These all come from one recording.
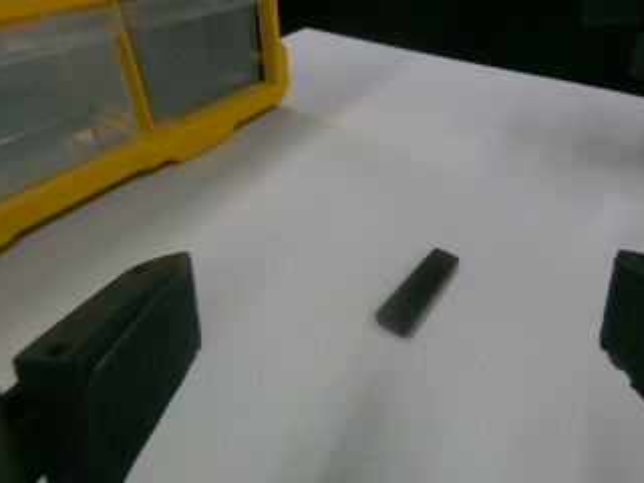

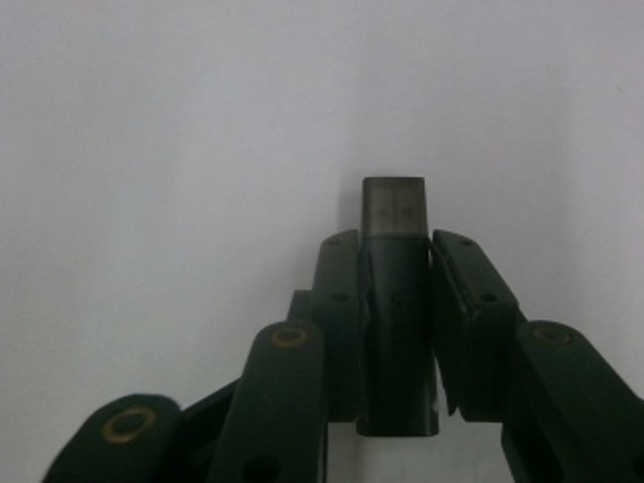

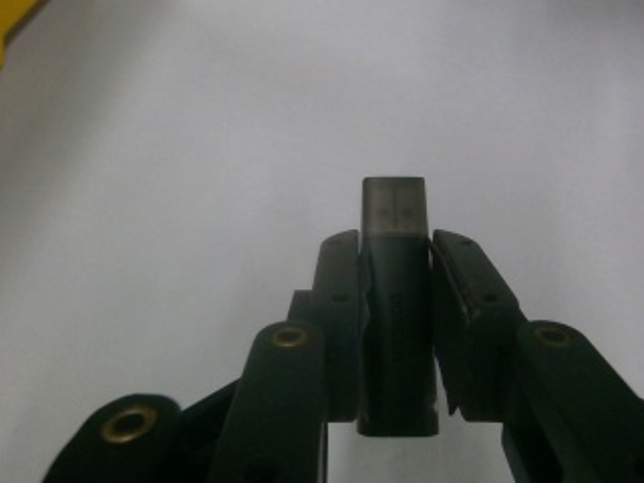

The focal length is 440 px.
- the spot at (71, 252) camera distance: 16.4 centimeters
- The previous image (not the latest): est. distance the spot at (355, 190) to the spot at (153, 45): 7.1 centimeters
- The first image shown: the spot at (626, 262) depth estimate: 7.9 centimeters
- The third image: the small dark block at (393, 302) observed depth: 8.3 centimeters
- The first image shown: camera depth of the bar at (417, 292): 21.6 centimeters
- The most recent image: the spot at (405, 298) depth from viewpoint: 8.4 centimeters
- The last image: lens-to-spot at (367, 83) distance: 20.6 centimeters
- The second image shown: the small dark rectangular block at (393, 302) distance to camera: 8.7 centimeters
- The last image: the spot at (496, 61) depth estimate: 21.5 centimeters
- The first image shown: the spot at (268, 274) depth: 23.6 centimeters
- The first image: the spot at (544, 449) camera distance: 16.3 centimeters
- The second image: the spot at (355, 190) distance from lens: 11.7 centimeters
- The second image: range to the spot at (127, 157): 11.8 centimeters
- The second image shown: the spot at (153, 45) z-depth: 12.6 centimeters
